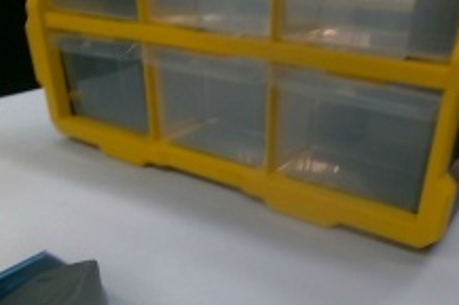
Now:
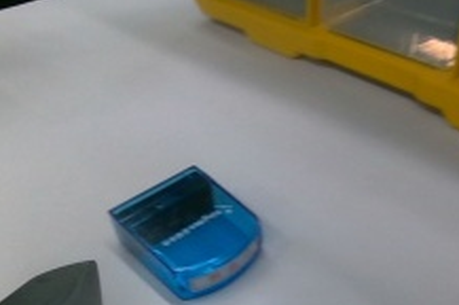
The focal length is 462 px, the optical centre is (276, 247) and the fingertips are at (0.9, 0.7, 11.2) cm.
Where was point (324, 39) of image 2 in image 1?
[166, 149]
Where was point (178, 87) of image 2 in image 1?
[34, 193]
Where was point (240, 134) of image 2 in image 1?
[91, 227]
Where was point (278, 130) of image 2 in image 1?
[126, 222]
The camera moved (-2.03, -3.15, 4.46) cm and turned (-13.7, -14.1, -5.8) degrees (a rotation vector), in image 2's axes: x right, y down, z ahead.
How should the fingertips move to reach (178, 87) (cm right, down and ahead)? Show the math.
In image 1: (34, 193)
Lens distortion: small
With the camera's turn undone = (34, 193) rotated by (13.7, 14.1, 5.8) degrees = (167, 67)
Parallax in y = 67 - 87 = -20 px
Pixels from centre = 67 - 247 = -180 px
Depth = (focal length · move down - pixels from centre · move ahead) / parallax = (462 · (-3.15) - (-180) · 4.46) / (-20) = (-1455.3 - (-802.8)) / (-20) = -652.5 / (-20) = 32.6 cm
Right of the camera = (x - centre x) · depth / focal length = (178 - 276) · 32.6 / 462 = -6.9 cm
Down from the camera = (y - centre y) · depth / focal length = (87 - 247) · 32.6 / 462 = -11.3 cm
From the fingertips = (right, down, depth) - fingertips = (-6.9, -11.3, 32.6) - (0.9, 0.7, 11.2) = (-7.8, -12.0, 21.4) cm
Between the fingers? no
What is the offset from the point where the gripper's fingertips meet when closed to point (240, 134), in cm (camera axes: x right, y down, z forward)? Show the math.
In image 1: (91, 227)
Lens distortion: small
With the camera's turn undone = (91, 227) rotated by (13.7, 14.1, 5.8) degrees = (217, 105)
Parallax in y = 105 - 134 = -29 px
Pixels from centre = 105 - 247 = -142 px
Depth = (focal length · move down - pixels from centre · move ahead) / parallax = (462 · (-3.15) - (-142) · 4.46) / (-29) = (-1455.3 - (-633.32)) / (-29) = -821.98 / (-29) = 28.3 cm
Right of the camera = (x - centre x) · depth / focal length = (240 - 276) · 28.3 / 462 = -2.2 cm
Down from the camera = (y - centre y) · depth / focal length = (134 - 247) · 28.3 / 462 = -6.9 cm
From the fingertips = (right, down, depth) - fingertips = (-2.2, -6.9, 28.3) - (0.9, 0.7, 11.2) = (-3.1, -7.6, 17.1) cm
Between the fingers? no
